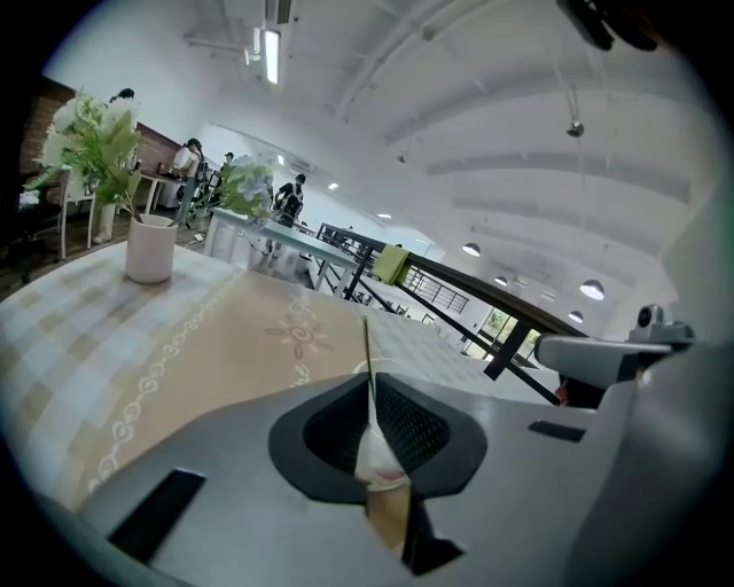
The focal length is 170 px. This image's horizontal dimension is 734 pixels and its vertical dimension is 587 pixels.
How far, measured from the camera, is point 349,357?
0.308 meters

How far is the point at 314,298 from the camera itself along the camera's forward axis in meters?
0.485

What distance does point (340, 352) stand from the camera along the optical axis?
1.016 ft

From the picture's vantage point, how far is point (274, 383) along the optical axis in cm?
18.7

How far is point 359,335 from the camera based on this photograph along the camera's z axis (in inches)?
16.04

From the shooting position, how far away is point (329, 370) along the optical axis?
9.99 inches

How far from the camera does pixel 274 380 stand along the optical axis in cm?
19.2

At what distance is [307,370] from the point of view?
9.21 inches
